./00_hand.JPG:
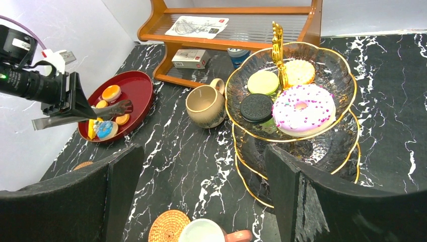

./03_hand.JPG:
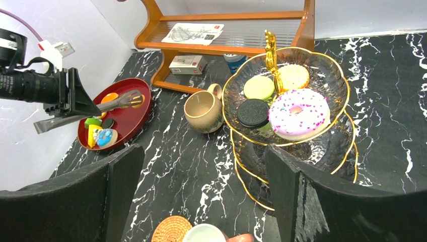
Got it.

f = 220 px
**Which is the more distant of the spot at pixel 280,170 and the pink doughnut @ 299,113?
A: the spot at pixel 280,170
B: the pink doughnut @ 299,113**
B

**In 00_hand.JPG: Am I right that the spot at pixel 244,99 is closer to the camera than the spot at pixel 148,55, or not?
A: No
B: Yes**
B

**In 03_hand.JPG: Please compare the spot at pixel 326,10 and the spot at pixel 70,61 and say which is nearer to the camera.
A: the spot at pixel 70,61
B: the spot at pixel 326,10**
B

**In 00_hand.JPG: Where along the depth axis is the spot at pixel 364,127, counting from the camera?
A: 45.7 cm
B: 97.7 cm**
A

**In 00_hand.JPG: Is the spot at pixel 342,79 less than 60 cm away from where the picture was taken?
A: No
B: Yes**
B

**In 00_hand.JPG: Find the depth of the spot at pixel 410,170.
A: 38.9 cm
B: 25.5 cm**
A

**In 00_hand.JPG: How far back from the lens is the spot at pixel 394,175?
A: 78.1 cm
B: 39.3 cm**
B

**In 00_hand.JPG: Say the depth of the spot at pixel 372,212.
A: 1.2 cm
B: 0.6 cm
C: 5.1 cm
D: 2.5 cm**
C

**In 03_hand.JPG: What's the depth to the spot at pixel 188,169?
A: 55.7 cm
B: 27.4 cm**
A

